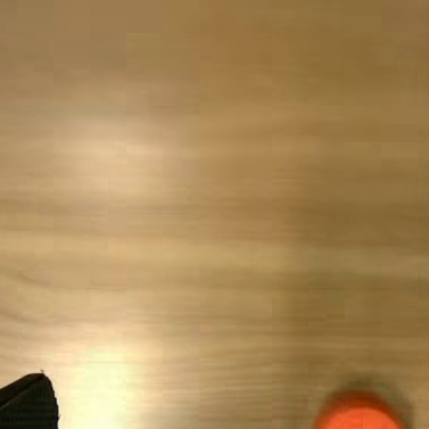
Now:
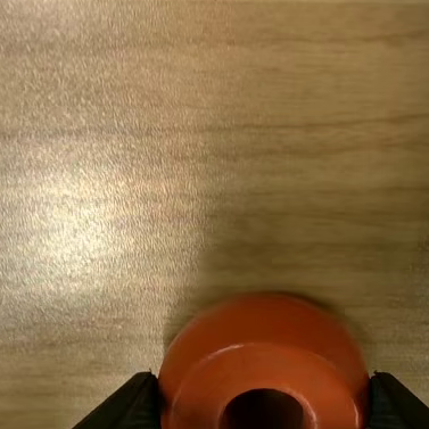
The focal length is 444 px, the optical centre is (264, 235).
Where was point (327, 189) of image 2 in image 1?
[394, 353]
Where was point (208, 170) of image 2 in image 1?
[346, 342]
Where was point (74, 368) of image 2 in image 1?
out of view
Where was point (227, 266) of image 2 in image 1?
[351, 385]
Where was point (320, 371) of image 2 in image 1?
out of view
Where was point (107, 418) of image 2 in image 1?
on the gripper
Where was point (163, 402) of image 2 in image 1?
on the gripper
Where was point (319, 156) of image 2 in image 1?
[391, 340]
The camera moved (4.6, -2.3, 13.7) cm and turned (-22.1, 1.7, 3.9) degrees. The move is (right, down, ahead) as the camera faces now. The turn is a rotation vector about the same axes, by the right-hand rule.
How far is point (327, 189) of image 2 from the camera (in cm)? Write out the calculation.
In image 1: (394, 353)
Lens distortion: small
Corrected for the turn = (394, 353) rotated by (22.1, -1.7, -3.9) degrees = (379, 170)
Parallax in x = 379 - 327 = 52 px
Pixels from centre = 379 - 264 = 115 px
Depth = (focal length * move right - pixels from centre * move ahead) / parallax = (444 * 4.6 - 115 * 13.7) / 52 = (2042.4 - 1575.5) / 52 = 466.9 / 52 = 9.0 cm
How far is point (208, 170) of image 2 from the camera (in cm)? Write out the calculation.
In image 1: (346, 342)
Lens distortion: small
Corrected for the turn = (346, 342) rotated by (22.1, -1.7, -3.9) degrees = (332, 163)
Parallax in x = 332 - 208 = 124 px
Pixels from centre = 332 - 264 = 68 px
Depth = (focal length * move right - pixels from centre * move ahead) / parallax = (444 * 4.6 - 68 * 13.7) / 124 = (2042.4 - 931.6) / 124 = 1110.8 / 124 = 9.0 cm
